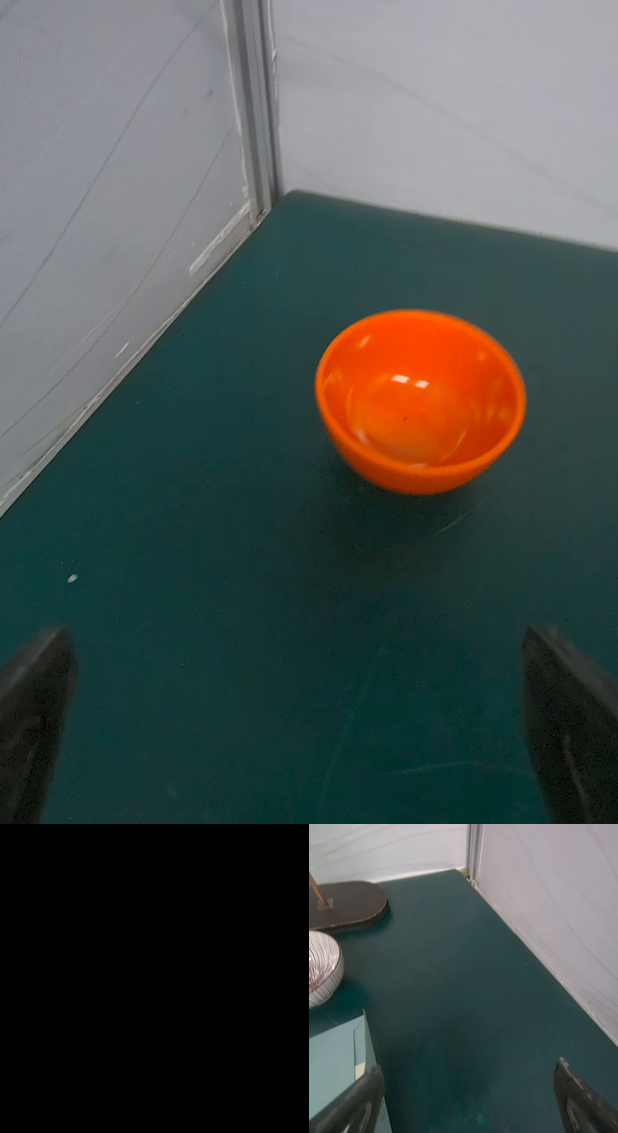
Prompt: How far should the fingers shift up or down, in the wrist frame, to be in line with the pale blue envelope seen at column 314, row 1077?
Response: 96 mm down.

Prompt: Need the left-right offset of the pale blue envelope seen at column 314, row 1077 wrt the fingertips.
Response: 174 mm to the left.

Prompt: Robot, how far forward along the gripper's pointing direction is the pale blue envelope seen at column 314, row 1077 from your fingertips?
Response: 66 mm.

